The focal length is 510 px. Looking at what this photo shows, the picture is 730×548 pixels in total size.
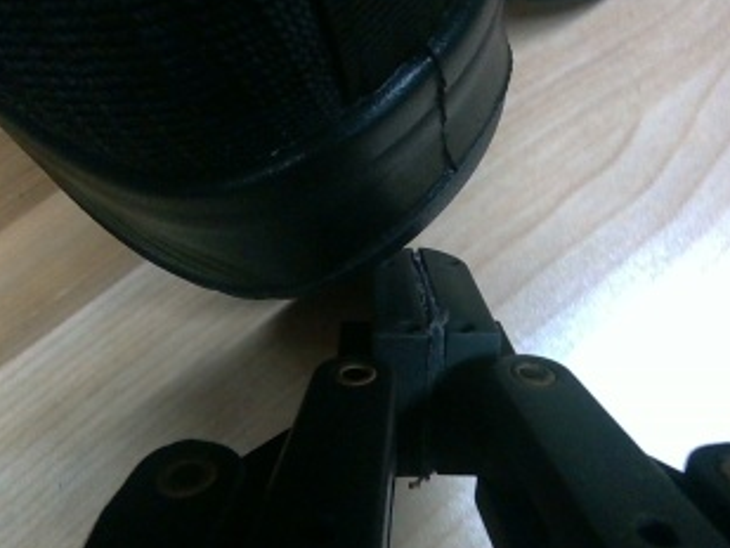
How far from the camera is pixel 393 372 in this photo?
0.073 meters

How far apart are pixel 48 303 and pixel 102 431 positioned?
30mm

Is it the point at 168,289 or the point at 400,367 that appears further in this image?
the point at 168,289

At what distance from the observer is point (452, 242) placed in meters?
0.117

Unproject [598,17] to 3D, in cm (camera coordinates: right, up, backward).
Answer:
(5.8, 6.4, -12.7)

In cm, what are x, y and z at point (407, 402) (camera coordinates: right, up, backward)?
(0.7, -2.0, -7.9)

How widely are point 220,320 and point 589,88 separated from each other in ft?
0.338

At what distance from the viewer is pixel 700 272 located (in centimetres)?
11.5

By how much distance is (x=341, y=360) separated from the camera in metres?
0.076

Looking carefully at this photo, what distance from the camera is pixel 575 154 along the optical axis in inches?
4.74

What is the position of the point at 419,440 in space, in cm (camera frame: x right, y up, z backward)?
(0.9, -2.6, -8.1)

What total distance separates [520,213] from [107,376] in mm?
100

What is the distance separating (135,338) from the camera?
11.4cm

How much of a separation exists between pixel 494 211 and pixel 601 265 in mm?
27

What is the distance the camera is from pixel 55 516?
0.108 meters

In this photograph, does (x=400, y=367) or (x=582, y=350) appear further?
(x=582, y=350)

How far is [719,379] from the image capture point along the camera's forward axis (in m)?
0.110

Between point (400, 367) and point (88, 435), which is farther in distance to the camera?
point (88, 435)

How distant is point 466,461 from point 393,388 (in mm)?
23

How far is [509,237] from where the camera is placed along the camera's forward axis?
11.7 centimetres

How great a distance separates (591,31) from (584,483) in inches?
4.52
